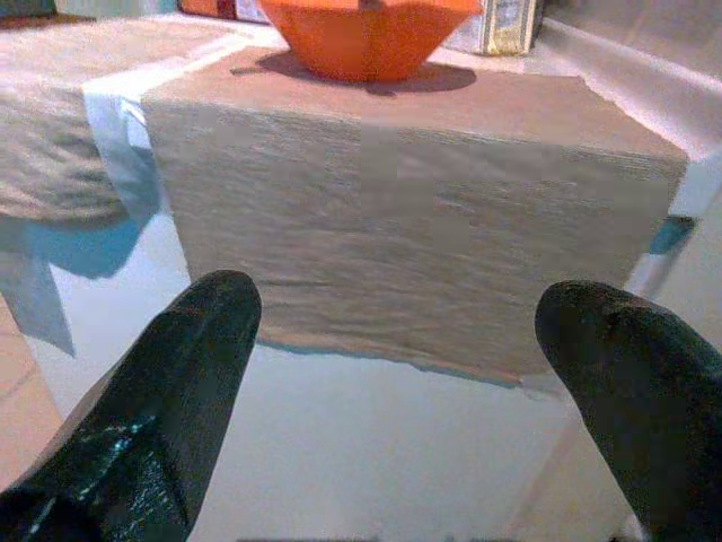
What's the distance from my viewpoint to the orange bowl near (367, 34) (mm)?
315
ok so point (543, 212) and point (548, 80), which one is further away from the camera in this shot
point (548, 80)
I want to know how far point (366, 328) is from the camera. In mm, please.
386
Of the two, point (309, 437) and point (456, 298), which is closest to the camera?
point (456, 298)
Report the depth value at point (26, 174). In mm, please.
319
Less than 200 mm from the camera: is that where point (634, 269) is?
Nope.
